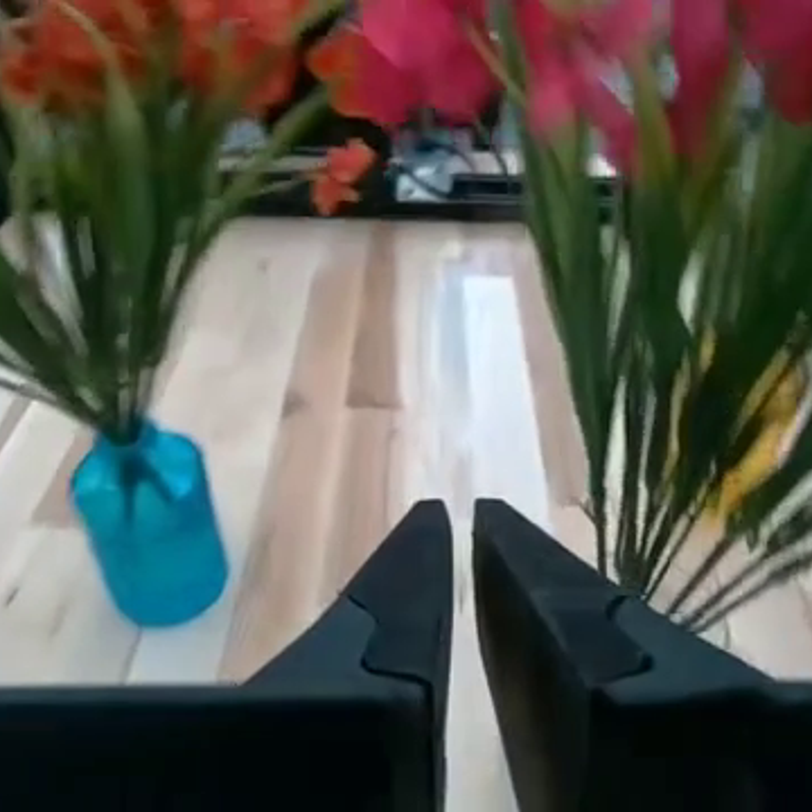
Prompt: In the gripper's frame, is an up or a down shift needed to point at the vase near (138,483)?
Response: Down.

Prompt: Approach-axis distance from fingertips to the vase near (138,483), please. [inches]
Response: 8.0 in.

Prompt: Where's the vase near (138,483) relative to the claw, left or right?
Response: Left.

